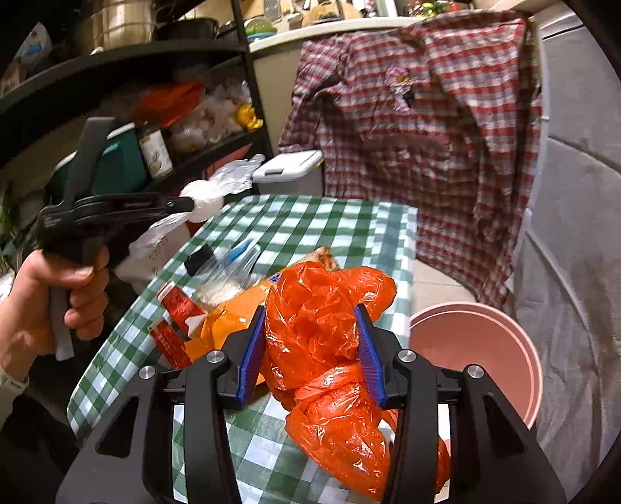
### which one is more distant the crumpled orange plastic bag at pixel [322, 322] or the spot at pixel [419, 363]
The farther one is the crumpled orange plastic bag at pixel [322, 322].

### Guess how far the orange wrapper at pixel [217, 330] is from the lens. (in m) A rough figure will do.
Looks like 0.23m.

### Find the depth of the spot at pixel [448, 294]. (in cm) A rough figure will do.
About 65cm.

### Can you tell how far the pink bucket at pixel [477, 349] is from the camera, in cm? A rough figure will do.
I'd estimate 31cm.

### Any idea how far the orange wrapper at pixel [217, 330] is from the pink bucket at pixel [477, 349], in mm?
About 401mm.

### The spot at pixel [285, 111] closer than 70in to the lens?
Yes.

